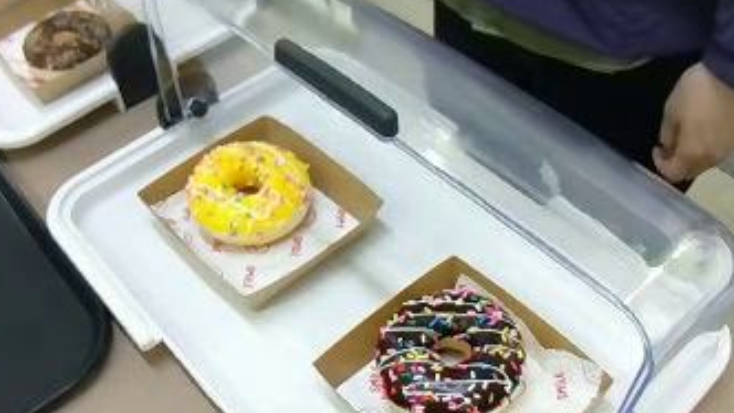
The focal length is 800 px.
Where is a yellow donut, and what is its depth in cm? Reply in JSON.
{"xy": [250, 188], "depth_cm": 61.0}
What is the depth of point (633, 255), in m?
0.36
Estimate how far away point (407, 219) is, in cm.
60.1
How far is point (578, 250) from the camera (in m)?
0.35
